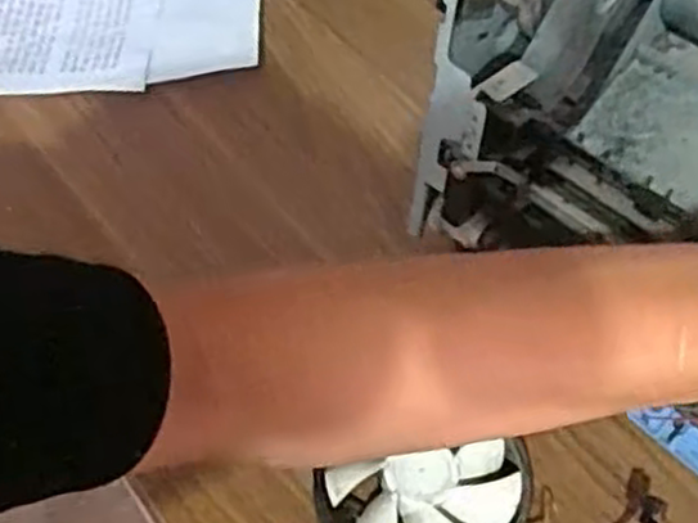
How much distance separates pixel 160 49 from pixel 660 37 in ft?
0.976

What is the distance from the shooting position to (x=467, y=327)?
297 millimetres

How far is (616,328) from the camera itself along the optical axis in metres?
0.277

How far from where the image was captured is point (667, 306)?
0.274m

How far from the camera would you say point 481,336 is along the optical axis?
29.4cm

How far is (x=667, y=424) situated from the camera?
43.9cm

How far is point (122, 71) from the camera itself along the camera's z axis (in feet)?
1.883

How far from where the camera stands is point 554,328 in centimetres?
28.5

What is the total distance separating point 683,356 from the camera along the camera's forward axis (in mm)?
271

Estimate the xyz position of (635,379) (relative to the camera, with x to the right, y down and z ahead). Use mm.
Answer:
(82, 34, 281)

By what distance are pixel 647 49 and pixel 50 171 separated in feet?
1.109

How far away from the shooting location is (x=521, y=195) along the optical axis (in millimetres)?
398

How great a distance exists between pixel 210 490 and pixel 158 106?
254 millimetres

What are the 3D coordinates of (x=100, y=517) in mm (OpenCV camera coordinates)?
(-298, 304, 1110)

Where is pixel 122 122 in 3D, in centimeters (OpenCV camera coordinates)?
(-14.0, -8.6, 56.8)
